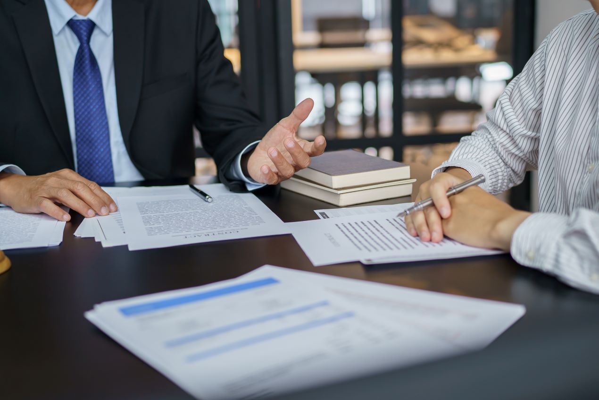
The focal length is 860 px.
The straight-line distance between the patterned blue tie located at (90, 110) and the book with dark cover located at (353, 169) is 0.62 metres.
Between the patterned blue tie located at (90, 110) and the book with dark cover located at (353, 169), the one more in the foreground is the book with dark cover.
